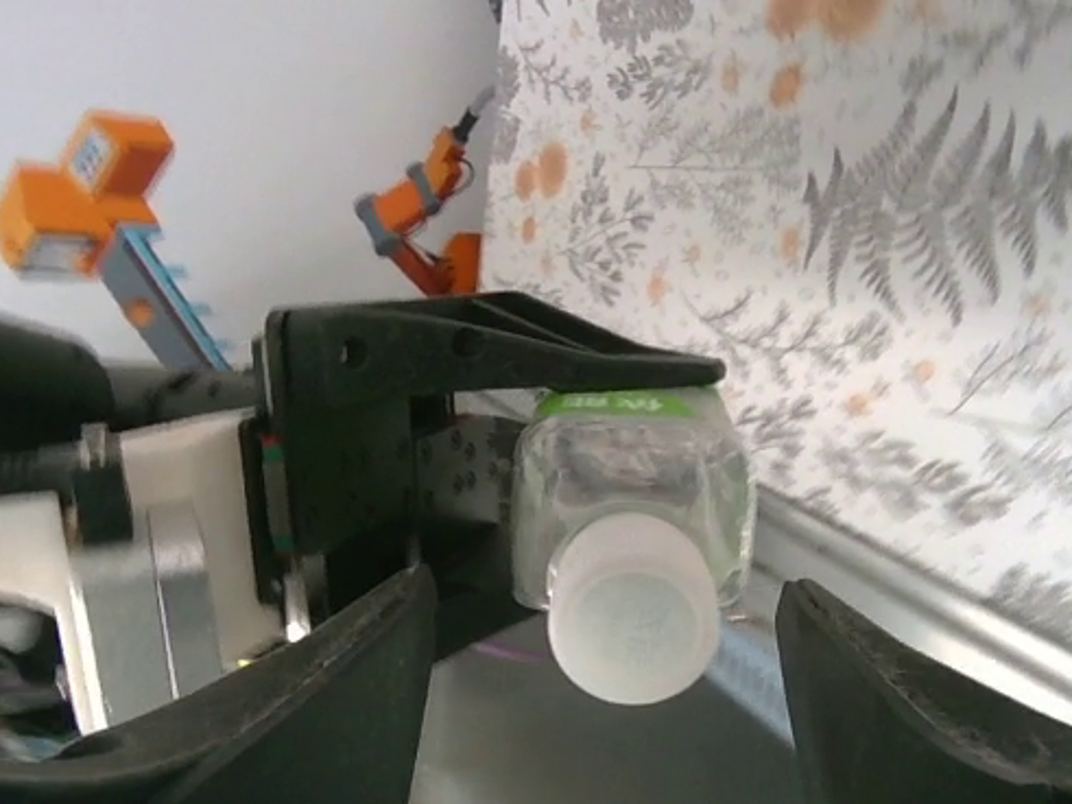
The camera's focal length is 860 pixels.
The span of the pale whitish cap from edge to edge is 32 millimeters.
From the viewpoint of this photo, the pale whitish cap is 156 millimeters away.
